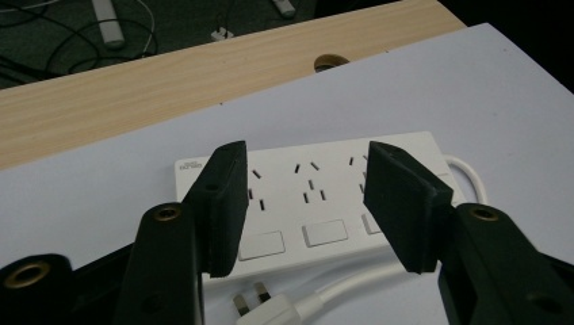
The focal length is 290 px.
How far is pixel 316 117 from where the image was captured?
0.273 metres

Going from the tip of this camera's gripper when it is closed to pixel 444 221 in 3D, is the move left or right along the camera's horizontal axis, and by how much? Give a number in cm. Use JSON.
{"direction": "right", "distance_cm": 3.2}

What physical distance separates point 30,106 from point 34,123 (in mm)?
20

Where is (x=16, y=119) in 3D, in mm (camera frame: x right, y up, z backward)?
(-230, 37, -248)

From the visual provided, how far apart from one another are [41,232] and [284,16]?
4.462ft

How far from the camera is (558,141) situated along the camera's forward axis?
1.024ft

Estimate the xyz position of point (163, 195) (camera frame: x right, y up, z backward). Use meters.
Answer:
(-0.091, -0.024, -0.215)

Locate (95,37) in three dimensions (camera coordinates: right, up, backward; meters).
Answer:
(-0.753, 0.493, -1.144)

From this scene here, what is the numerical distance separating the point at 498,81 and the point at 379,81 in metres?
0.156

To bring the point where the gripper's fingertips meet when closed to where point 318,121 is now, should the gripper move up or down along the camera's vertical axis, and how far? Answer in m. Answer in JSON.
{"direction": "up", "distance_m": 0.040}

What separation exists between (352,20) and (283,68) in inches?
5.31

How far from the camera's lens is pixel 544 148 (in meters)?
0.304

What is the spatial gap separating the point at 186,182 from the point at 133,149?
6.4cm

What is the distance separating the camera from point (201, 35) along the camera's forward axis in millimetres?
1231

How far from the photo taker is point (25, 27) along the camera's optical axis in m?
1.111

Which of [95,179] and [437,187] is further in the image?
[95,179]

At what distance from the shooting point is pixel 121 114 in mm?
266

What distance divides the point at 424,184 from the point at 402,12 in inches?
16.37

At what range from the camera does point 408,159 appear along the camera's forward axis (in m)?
0.094

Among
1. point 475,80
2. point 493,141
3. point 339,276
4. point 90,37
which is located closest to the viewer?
point 339,276

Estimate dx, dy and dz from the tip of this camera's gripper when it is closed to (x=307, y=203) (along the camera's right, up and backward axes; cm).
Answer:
(0.5, -2.7, -9.3)

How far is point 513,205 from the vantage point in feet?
0.860

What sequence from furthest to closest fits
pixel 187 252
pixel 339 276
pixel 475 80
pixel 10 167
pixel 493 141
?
pixel 475 80 → pixel 493 141 → pixel 10 167 → pixel 339 276 → pixel 187 252

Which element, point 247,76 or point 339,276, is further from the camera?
point 247,76

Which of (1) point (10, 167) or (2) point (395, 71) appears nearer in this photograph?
(1) point (10, 167)

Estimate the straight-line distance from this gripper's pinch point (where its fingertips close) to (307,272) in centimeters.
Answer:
11.9

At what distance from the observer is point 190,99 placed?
28.6cm
